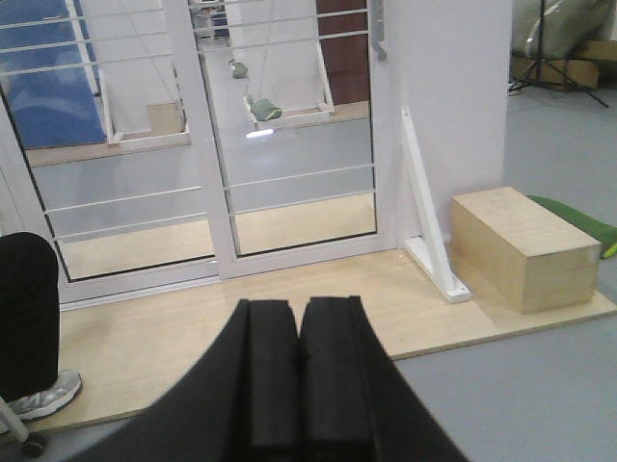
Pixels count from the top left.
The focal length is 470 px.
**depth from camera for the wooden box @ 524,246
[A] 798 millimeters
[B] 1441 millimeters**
[B] 1441 millimeters

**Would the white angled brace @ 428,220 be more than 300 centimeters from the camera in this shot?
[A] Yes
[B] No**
[B] No

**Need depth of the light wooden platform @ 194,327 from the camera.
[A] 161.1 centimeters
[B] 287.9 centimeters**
[A] 161.1 centimeters

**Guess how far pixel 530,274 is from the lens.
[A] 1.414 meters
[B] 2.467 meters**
[A] 1.414 meters

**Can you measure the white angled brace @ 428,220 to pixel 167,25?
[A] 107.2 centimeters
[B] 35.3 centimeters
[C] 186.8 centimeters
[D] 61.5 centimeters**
[A] 107.2 centimeters

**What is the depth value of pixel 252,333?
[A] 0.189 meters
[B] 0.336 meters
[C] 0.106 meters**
[C] 0.106 meters

